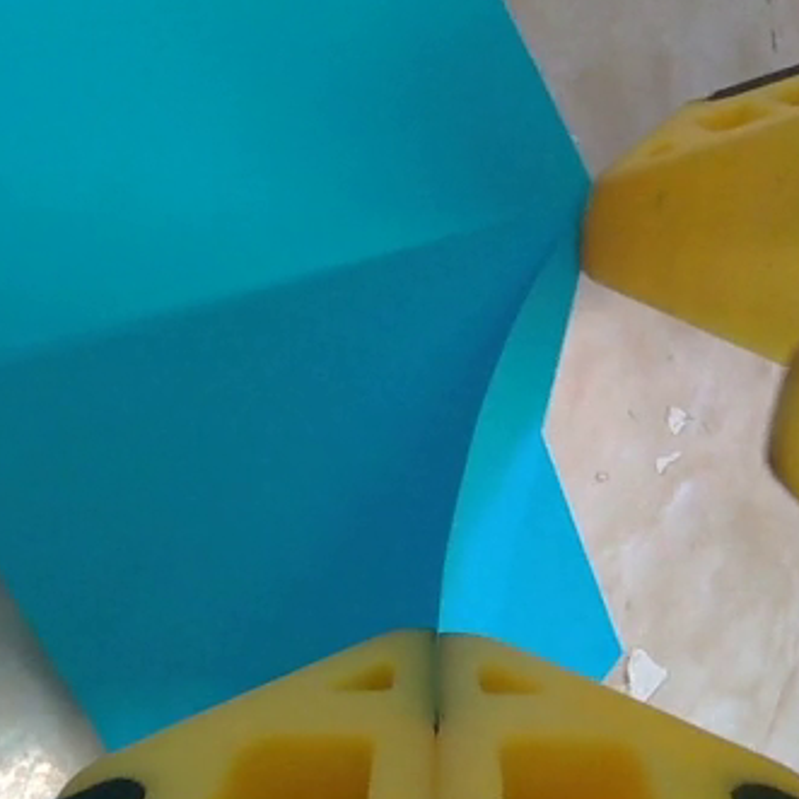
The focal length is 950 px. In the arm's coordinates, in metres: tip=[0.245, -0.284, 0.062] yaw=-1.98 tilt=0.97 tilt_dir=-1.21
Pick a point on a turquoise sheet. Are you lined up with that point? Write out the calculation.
Turquoise sheet: pixel (114, 68)
Spot straight below the gripper: (190, 631)
Offset right in the image ≈ -0.016 m
Offset up in the image ≈ 0.072 m
Image right, in the arm's axes = (cos(yaw), sin(yaw)) = (cos(-1.98), sin(-1.98)) = (-0.398, -0.917)
Image up, in the arm's axes = (-sin(yaw), cos(yaw)) = (0.917, -0.398)
Move = offset right * image right + offset up * image up = -0.016 * (-0.398, -0.917) + 0.072 * (0.917, -0.398) = (0.072, -0.014) m
New position = tip + move = (0.245, -0.284) + (0.072, -0.014) = (0.317, -0.298) m
Length of the move = sqrt(0.072^2 + (-0.014)^2) = 0.073 m
Lined up (within 0.02 m)? 0.073 >= 0.02, so no
